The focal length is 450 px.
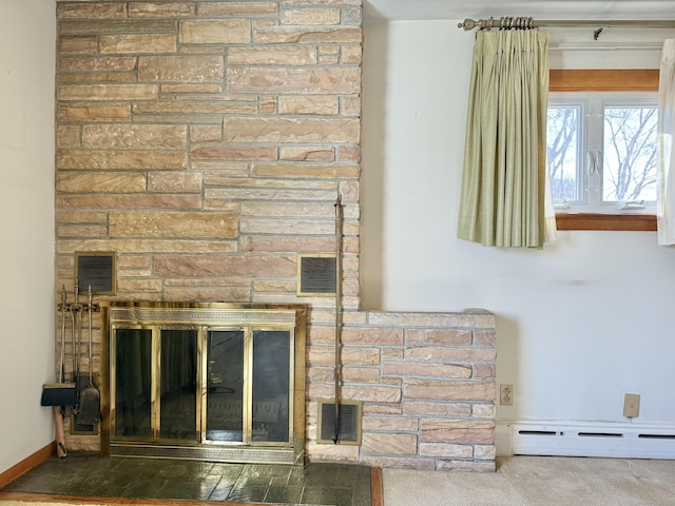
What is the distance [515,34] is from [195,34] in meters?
1.66

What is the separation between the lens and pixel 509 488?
2.12 meters

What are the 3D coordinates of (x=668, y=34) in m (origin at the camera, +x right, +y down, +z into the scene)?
(1.81, -1.20, 2.49)

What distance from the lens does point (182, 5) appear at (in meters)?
2.34

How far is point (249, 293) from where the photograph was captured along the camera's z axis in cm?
235

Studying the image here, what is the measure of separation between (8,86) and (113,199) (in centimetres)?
66

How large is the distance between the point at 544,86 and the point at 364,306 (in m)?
1.50

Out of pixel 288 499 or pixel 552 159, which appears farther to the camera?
pixel 552 159

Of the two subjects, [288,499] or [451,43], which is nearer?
[288,499]

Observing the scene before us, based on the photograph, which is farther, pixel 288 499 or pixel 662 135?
pixel 662 135

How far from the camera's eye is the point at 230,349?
2322mm

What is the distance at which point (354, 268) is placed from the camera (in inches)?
92.0

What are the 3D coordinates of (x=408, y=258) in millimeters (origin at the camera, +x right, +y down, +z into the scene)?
(400, 33, 2551)

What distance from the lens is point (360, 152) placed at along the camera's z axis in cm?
235

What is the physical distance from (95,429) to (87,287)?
75 cm

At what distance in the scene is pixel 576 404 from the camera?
8.26 feet

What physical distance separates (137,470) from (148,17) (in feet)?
7.50

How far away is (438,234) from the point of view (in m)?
2.54

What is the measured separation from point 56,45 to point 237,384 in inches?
79.0

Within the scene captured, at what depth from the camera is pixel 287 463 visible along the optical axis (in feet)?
7.52

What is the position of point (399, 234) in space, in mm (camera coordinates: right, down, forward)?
(347, -104, 2555)
